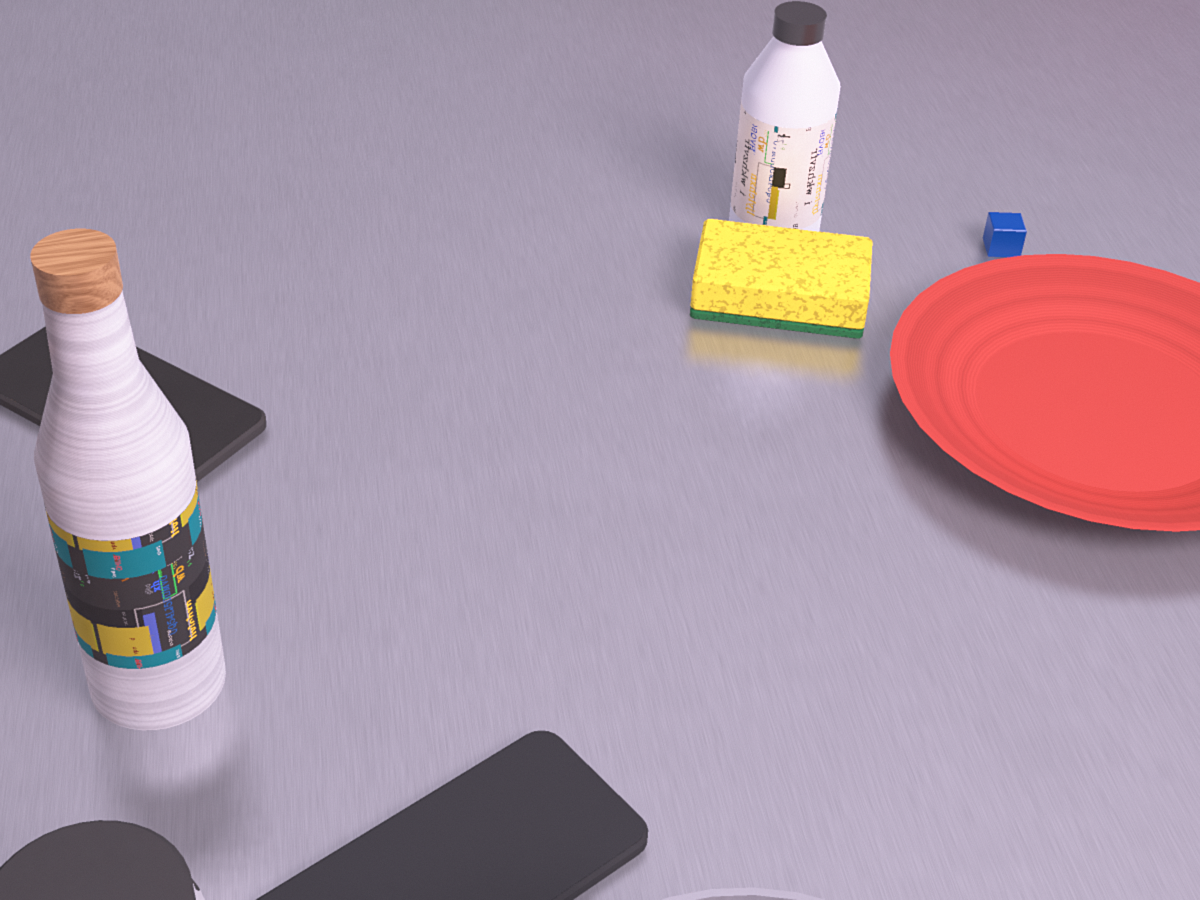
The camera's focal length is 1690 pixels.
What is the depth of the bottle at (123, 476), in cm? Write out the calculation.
Actual span ≈ 5.8 cm
Edges: (43, 495), (192, 461)
Span in pixels = √((192 - 43)² + (495 - 461)²) = 153 px
Distance from the camera = focal length × actual span / span in pixels = 1690 × 5.8 / 153 = 64.1 cm
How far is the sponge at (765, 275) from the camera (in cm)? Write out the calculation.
Actual span ≈ 10.0 cm
Edges: (695, 267), (869, 288)
Span in pixels = √((869 - 695)² + (288 - 267)²) = 175 px
Distance from the camera = focal length × actual span / span in pixels = 1690 × 10.0 / 175 = 96.6 cm
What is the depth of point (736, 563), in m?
0.83
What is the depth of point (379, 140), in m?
1.12
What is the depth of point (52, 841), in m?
0.54
